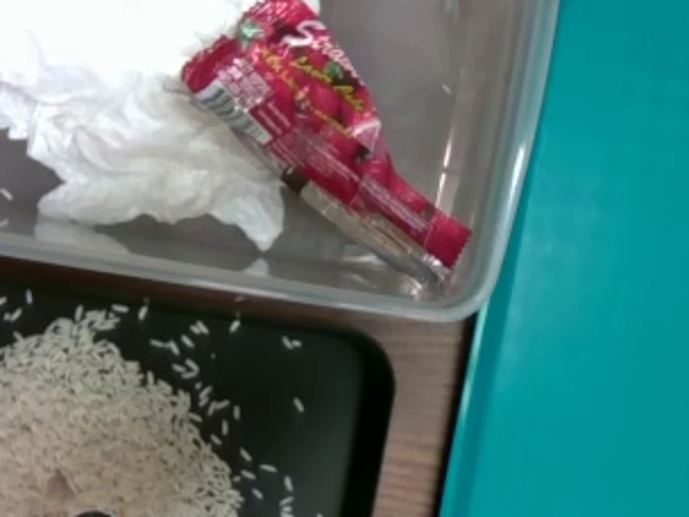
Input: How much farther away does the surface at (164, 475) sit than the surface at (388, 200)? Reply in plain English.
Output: Taking the surface at (388, 200) as the reference, the surface at (164, 475) is farther away by 2.5 inches.
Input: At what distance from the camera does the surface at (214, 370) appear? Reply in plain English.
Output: The surface at (214, 370) lies at roughly 13.6 inches from the camera.
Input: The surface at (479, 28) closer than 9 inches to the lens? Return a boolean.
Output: false
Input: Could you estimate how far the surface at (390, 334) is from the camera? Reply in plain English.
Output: The estimated depth of the surface at (390, 334) from the camera is 13.8 inches.
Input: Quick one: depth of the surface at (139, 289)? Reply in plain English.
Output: In this image, the depth of the surface at (139, 289) is roughly 13.5 inches.
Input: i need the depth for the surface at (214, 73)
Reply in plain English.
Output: The surface at (214, 73) has a depth from the camera of 12.2 inches.
